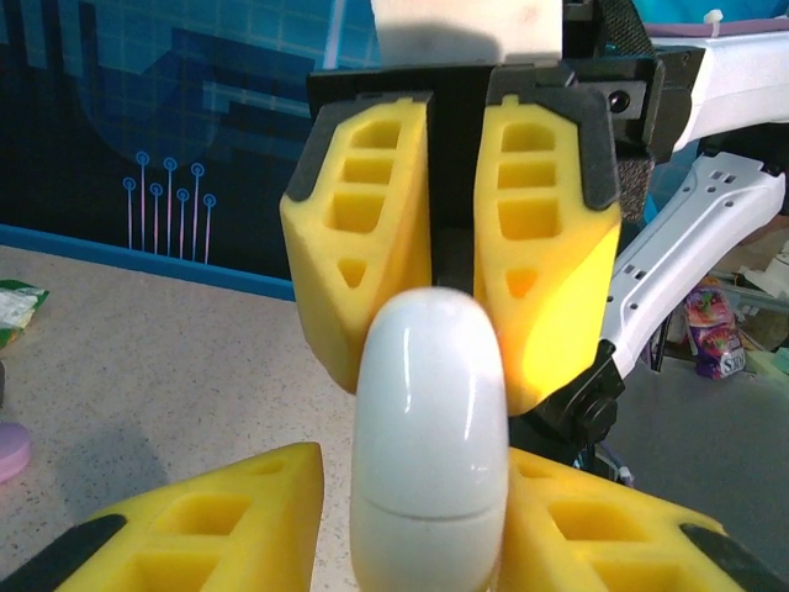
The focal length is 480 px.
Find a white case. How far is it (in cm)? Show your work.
Pixel: (432, 408)
Endpoints: (354, 439), (507, 439)
Apparent size = 507 − 354 = 153 px
True size ≈ 2.1 cm
Distance = focal length × true size / apparent size = 480 × 2.1 / 153 = 6.6 cm
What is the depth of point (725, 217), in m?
0.367
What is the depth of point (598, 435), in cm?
37.5
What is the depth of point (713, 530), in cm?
6.1
